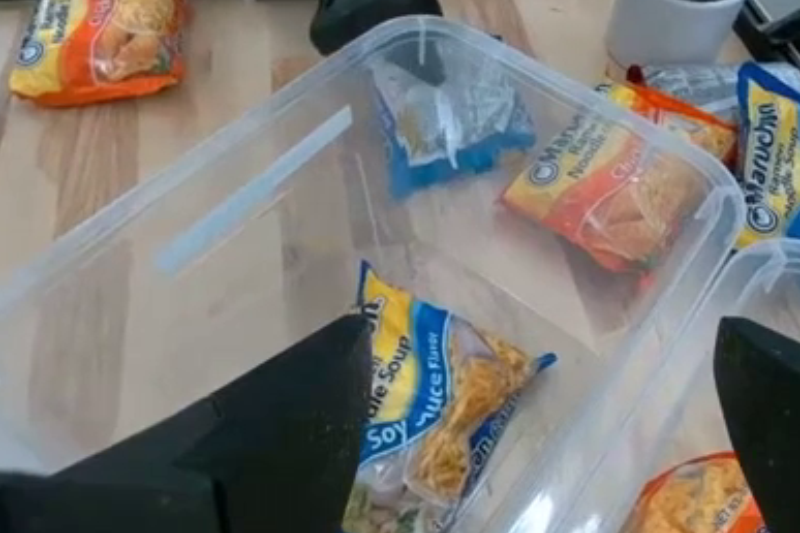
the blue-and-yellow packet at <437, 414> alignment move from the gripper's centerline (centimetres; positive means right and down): (-3.1, 11.8)
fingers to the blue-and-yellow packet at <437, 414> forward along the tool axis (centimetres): 14.4
